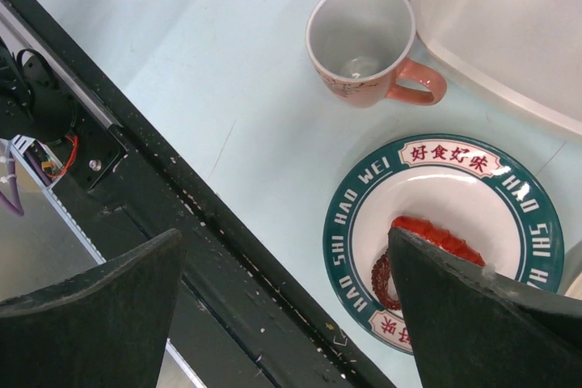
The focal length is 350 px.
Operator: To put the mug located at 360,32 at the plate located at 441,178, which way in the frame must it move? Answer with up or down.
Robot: down
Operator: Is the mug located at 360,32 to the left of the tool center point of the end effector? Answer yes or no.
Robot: No.
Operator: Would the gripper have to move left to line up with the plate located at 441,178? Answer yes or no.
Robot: No.
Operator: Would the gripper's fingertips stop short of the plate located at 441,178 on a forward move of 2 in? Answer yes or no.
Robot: Yes.
